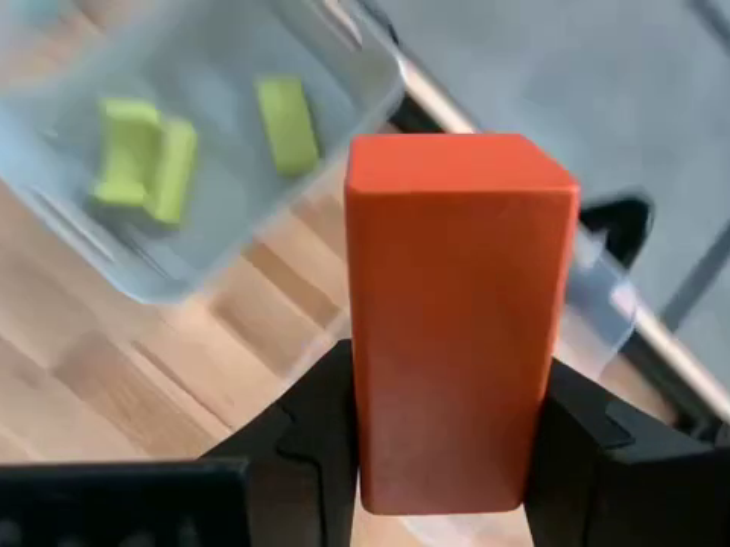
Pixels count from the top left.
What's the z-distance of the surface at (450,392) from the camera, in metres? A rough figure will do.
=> I'd say 0.07 m.
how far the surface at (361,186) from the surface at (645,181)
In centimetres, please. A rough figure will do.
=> My estimate is 158 cm.
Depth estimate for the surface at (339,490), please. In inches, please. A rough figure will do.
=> That's 3 in.
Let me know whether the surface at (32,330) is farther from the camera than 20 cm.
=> Yes
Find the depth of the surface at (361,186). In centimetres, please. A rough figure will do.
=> Approximately 6 cm.
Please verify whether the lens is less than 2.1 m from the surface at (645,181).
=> Yes
